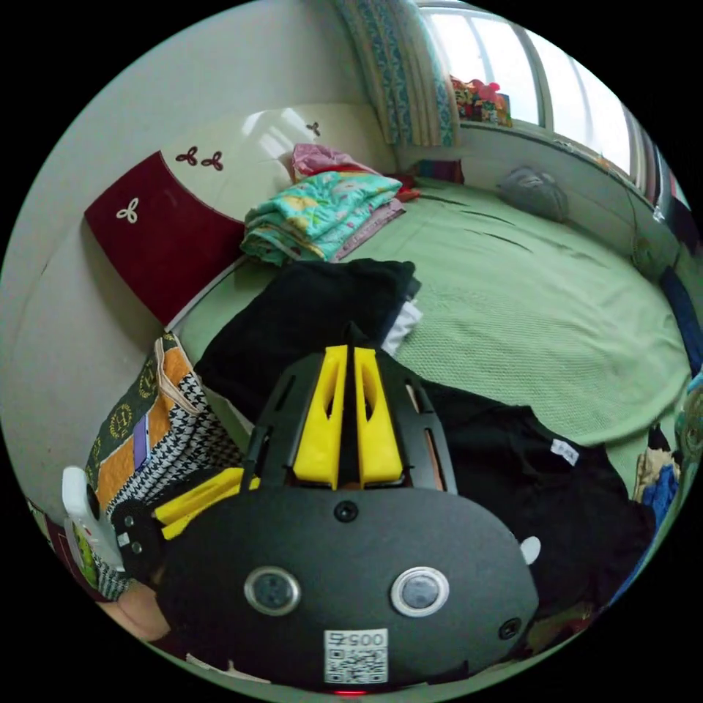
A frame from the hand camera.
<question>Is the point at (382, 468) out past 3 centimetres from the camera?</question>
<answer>Yes</answer>
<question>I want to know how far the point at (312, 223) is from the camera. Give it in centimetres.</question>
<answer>47.1 centimetres</answer>
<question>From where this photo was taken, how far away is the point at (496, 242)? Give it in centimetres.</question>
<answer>52.1 centimetres</answer>
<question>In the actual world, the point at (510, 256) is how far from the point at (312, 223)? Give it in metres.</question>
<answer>0.582 metres</answer>
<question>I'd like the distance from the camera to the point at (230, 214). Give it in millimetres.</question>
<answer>551 millimetres</answer>
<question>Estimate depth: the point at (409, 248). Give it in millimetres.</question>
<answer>563 millimetres</answer>
